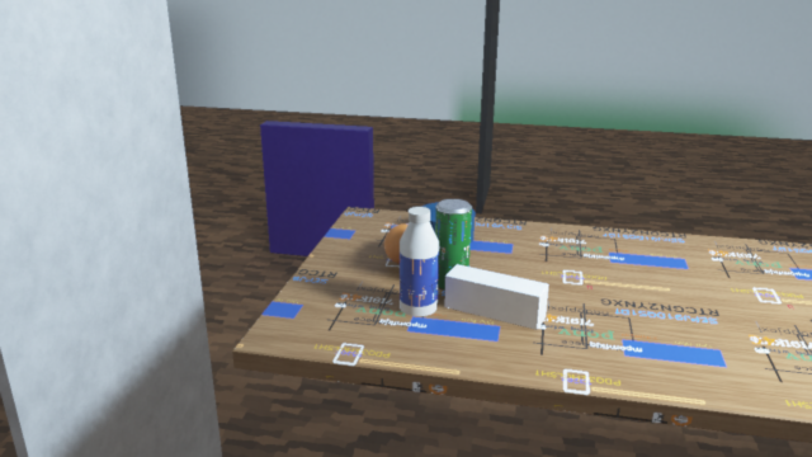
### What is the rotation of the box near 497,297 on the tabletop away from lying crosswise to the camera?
27°

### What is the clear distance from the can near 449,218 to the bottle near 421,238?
1.3 inches

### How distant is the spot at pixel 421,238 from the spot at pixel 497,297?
5.3 inches

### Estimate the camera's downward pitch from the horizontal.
23°

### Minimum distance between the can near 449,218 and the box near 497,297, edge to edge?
0.3 inches

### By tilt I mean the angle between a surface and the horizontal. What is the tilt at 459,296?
90°

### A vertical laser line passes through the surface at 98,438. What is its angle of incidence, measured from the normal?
90°

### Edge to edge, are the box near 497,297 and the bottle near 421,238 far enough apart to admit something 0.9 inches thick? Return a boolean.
False

